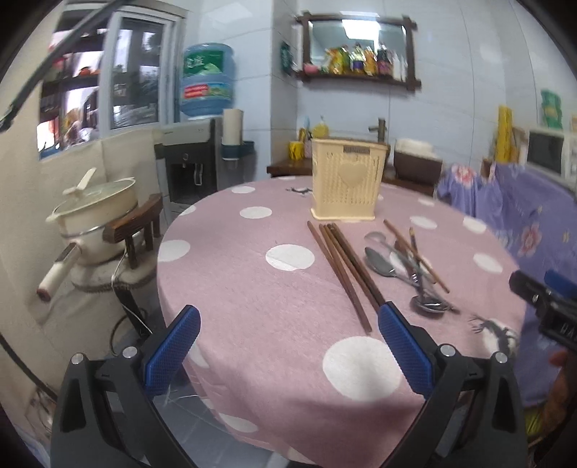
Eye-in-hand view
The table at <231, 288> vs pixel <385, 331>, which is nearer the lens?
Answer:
Pixel <385, 331>
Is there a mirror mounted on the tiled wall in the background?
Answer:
Yes, there is.
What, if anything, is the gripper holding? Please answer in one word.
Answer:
Nothing
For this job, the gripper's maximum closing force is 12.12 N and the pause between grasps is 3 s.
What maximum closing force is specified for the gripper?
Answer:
The maximum closing force specified for the gripper is 12.12 N.
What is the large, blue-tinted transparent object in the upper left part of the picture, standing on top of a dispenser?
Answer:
A water bottle
